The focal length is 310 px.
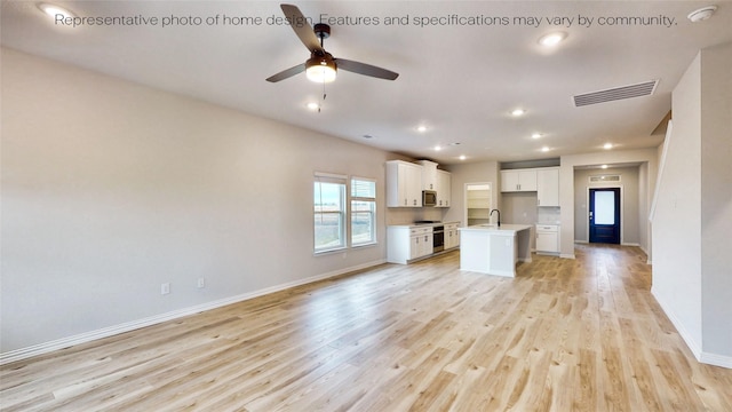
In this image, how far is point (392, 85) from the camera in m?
3.41

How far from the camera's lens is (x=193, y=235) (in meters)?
3.85

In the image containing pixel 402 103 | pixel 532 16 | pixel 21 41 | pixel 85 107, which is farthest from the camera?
pixel 402 103

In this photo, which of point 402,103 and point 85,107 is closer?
point 85,107

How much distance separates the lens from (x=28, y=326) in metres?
2.75

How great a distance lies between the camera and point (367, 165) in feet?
22.0

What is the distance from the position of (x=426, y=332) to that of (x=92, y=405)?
2.72 meters

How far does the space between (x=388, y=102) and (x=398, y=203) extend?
11.2 feet

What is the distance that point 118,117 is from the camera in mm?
3264

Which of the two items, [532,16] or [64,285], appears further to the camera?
[64,285]

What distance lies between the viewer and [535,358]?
268 centimetres

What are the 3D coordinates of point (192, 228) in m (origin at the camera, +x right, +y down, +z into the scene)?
(-2.14, 0.28, 3.84)

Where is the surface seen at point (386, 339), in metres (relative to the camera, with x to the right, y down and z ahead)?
(0.20, 1.32, 3.09)

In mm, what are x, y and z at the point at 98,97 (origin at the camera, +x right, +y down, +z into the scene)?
(-2696, -1091, 3141)

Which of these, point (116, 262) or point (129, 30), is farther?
point (116, 262)

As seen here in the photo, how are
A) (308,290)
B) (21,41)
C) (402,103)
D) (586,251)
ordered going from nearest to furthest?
(21,41), (402,103), (308,290), (586,251)

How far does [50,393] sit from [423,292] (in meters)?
4.01

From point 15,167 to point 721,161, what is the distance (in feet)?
19.4

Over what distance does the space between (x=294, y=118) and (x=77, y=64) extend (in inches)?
94.2

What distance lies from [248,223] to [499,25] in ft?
12.3

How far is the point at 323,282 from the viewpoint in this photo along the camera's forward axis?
5.36 metres

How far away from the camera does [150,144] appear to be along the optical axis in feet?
11.4

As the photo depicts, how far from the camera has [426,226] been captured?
757cm
